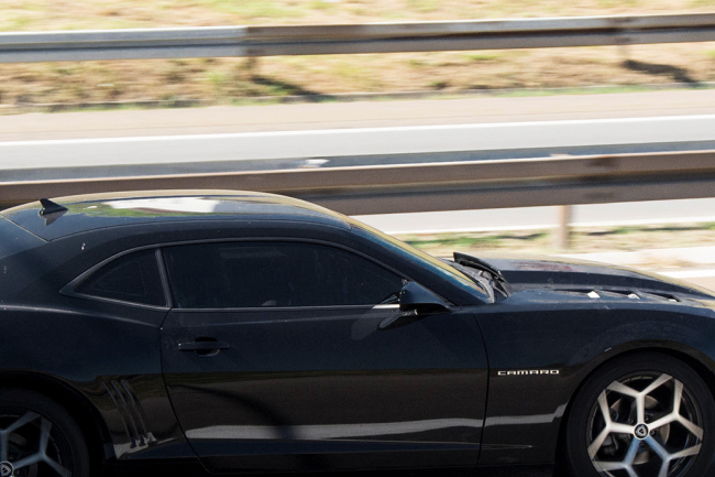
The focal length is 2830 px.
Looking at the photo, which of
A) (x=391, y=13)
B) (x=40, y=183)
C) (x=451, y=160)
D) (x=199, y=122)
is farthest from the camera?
(x=391, y=13)

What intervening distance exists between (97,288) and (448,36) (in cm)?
2136

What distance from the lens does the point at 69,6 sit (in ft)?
115

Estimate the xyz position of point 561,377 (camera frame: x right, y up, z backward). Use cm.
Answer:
(80, -54, -1103)

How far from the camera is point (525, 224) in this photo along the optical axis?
2327 cm

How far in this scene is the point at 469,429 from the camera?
10929 mm

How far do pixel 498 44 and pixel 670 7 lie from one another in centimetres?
581

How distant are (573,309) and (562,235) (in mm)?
9330

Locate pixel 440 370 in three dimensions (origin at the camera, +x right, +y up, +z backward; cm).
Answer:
(32, -51, -1086)

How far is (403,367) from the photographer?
35.5 feet

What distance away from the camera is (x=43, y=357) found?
10.2m

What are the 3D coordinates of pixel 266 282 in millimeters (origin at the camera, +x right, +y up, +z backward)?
(-350, -170, -10900)

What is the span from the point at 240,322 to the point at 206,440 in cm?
48

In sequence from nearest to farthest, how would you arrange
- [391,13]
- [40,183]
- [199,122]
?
[40,183] < [199,122] < [391,13]

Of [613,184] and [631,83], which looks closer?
[613,184]

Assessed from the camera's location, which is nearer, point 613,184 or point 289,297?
point 289,297

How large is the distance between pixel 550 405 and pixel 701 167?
31.6 ft

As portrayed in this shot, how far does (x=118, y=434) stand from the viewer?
33.9 feet

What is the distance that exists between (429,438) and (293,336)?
2.27ft

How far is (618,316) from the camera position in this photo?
1122 centimetres

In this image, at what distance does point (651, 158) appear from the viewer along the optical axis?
2030cm

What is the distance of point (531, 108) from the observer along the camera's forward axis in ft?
104
